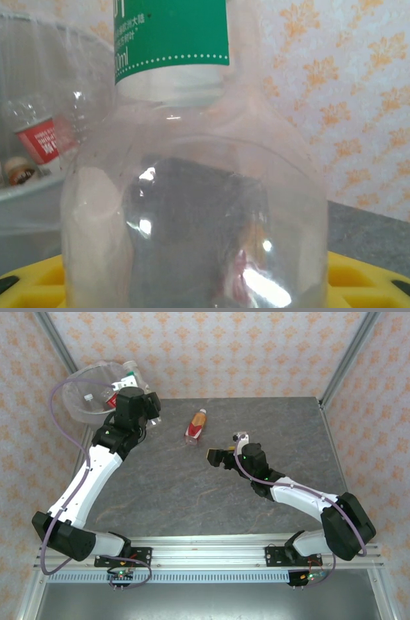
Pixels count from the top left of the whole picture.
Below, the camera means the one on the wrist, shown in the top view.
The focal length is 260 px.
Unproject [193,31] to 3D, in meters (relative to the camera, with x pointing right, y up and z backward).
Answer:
(-0.003, 0.029, -0.062)

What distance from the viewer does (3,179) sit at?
34.6 cm

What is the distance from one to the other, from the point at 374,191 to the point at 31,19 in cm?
71.6

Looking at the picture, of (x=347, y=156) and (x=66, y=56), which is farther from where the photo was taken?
(x=347, y=156)

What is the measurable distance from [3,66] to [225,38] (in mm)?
379

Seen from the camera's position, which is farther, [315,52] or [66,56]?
[315,52]

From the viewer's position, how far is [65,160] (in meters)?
0.362

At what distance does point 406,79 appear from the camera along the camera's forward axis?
1.364 feet

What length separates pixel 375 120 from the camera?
18.69 inches

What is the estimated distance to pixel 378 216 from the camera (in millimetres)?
654

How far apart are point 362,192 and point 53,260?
0.684 meters

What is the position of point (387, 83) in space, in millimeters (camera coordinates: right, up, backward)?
(297, 114, -425)

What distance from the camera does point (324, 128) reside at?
50.1 cm

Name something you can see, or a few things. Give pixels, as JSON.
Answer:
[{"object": "clear bottle", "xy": [190, 193]}]

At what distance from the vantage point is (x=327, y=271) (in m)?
0.071

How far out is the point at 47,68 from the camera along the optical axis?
340 mm

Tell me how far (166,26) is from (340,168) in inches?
23.42
